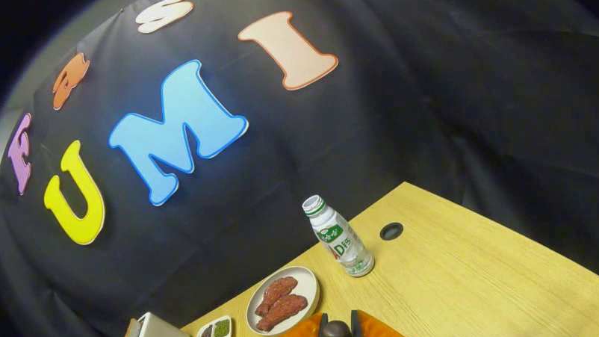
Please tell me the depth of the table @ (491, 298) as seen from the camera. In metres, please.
0.199 metres
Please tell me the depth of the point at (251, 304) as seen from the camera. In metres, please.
0.480 metres
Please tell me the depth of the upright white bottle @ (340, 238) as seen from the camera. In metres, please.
0.379 metres
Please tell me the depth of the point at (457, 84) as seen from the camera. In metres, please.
0.496 metres
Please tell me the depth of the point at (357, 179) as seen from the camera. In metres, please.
0.640 metres
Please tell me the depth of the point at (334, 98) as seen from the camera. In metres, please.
0.604 metres
